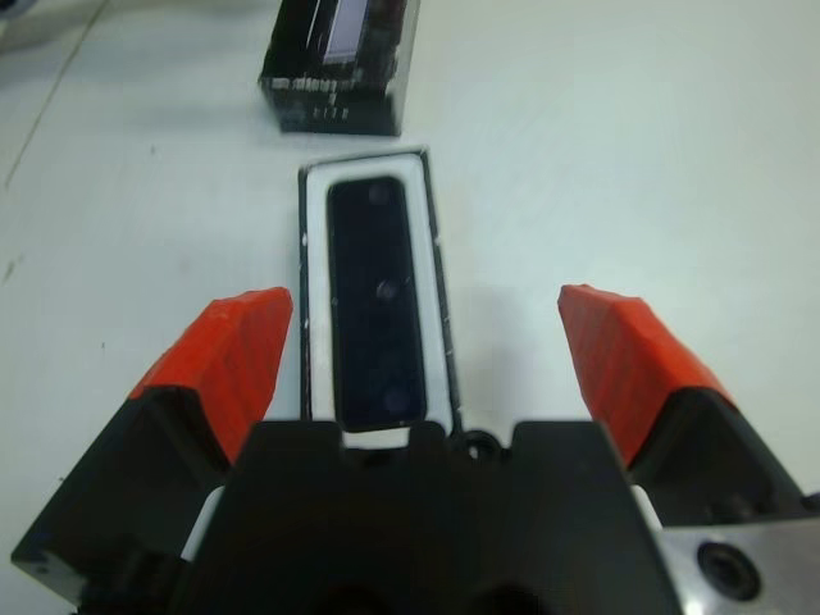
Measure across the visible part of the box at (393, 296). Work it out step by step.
Actual span ≈ 4.7 cm
Endpoints: (300, 308), (444, 291)
Span in the image = √((444 - 300)² + (308 - 291)²) = 145 px
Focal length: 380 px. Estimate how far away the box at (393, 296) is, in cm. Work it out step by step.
Distance from the camera = focal length · actual span / span in the image = 380 · 4.7 / 145 = 12.3 cm
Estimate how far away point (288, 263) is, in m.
0.151
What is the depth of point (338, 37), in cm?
14.7
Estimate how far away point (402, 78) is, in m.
0.157
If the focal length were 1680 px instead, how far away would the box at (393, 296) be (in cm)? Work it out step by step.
Distance from the camera = focal length · actual span / span in the image = 1680 · 4.7 / 145 = 54.5 cm
